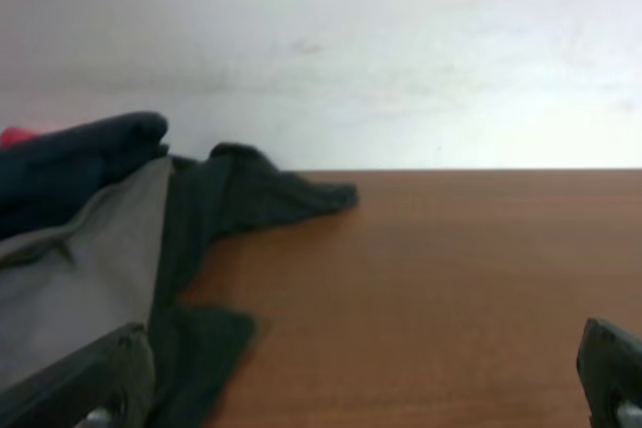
Input: need to line the fingers up with the black garment located at (234,196), which way, left or right?
Output: left
Input: need to line the fingers up with the dark garment located at (10,192), which way, left or right?
Output: left
Input: need to line the fingers up with the cloth located at (61,280), which way, left or right?
Output: left
Input: Camera-to-cloth located at (61,280) range? Report lengths in mm. Digits only.
Output: 266
